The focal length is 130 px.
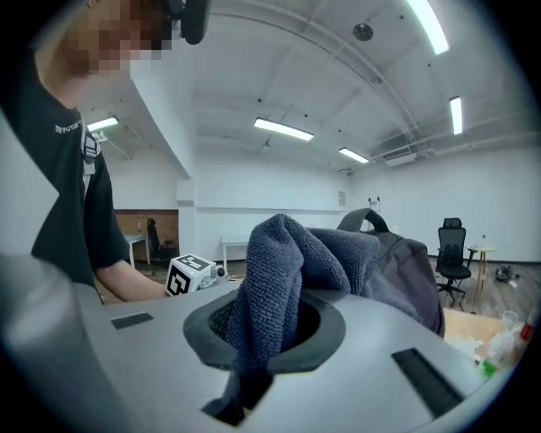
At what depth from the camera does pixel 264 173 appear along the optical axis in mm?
3607

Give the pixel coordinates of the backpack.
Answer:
[414,262]

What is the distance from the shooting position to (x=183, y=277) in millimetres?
171

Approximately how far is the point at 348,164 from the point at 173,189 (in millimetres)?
5707

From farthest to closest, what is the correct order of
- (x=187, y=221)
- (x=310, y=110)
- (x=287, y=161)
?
(x=287, y=161)
(x=187, y=221)
(x=310, y=110)

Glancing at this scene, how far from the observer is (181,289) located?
6.63 inches

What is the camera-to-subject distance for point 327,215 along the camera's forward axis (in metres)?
4.425

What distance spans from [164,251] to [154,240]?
1.205ft

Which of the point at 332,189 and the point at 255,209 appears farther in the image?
the point at 332,189

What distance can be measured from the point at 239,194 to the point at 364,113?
3686 millimetres

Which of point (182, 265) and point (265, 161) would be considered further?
point (265, 161)

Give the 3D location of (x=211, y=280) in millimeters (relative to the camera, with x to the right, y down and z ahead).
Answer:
(-100, 117, 202)

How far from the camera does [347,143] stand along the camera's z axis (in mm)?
3142

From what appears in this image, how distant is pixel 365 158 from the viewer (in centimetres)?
288.8

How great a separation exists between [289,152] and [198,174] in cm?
274.8

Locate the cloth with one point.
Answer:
(287, 262)

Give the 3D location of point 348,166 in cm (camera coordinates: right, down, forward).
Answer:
(303.0, -182.6, 420.1)

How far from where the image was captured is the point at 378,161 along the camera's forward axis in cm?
353.4

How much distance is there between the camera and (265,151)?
362.6 centimetres
